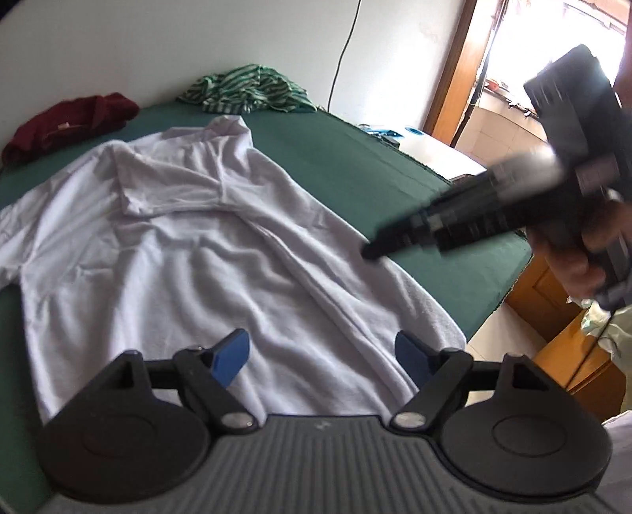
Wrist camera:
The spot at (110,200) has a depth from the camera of 27.3 cm.
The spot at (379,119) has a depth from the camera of 107.2 cm.
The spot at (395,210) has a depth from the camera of 39.5 cm.
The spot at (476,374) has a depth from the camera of 8.6 cm.
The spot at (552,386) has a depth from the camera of 6.3 cm.
